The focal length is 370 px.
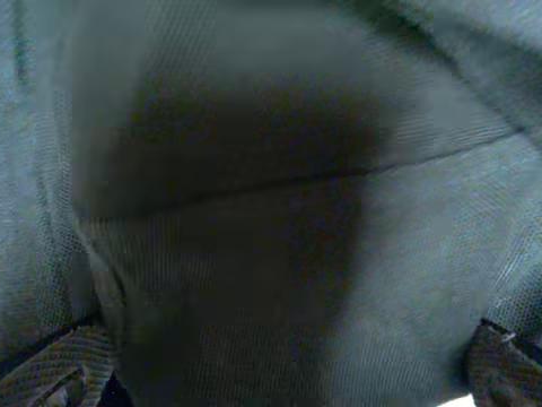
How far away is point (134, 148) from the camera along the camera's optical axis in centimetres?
9.2

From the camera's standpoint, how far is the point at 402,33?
8.3 cm

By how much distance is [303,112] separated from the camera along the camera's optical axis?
0.09m

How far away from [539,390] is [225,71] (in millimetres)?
93

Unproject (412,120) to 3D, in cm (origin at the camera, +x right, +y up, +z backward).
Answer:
(3.4, 2.0, -8.5)

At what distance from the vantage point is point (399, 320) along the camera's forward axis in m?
0.09

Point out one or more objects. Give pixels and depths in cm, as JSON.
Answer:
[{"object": "dark fabric", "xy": [302, 170], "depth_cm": 8.9}]

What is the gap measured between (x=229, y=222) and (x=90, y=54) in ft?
0.17

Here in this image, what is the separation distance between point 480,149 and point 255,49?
0.194ft

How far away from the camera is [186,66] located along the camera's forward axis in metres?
0.09

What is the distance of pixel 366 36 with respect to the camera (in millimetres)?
84

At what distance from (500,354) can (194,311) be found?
0.235ft

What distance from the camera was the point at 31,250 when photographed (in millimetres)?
98

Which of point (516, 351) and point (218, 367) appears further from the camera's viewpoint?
point (218, 367)

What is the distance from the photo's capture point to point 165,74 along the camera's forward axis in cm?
8.8

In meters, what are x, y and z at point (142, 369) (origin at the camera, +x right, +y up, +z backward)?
(-0.032, -0.042, -0.094)
